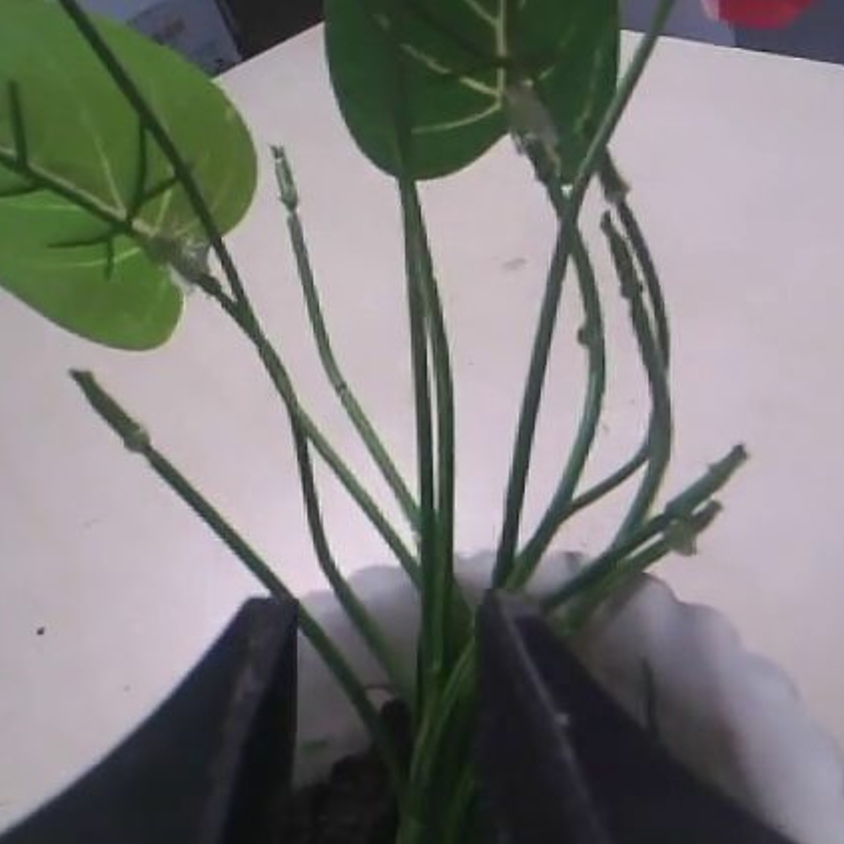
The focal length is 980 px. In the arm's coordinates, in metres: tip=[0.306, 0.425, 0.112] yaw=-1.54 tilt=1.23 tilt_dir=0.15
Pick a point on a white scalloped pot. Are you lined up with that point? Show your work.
White scalloped pot: at (755, 733)
Going straight down, the gripper lands: below the image
Error right in the image ≈ 0.043 m
Error up in the image ≈ 0.012 m
Image right, in the arm's axes = (cos(yaw), sin(yaw)) = (cos(-1.54), sin(-1.54)) = (0.031, -1.000)
Image up, in the arm's axes = (-sin(yaw), cos(yaw)) = (1.000, 0.031)
Move = error right × image right + error up × image up = 0.043 × (0.031, -1.000) + 0.012 × (1.000, 0.031) = (0.013, -0.043) m
New position = tip + move = (0.306, 0.425) + (0.013, -0.043) = (0.319, 0.382) m
Length of the move = √(0.013² + (-0.043)²) = 0.045 m
Lined up (within 0.02 m)? 0.045 ≥ 0.02, so no
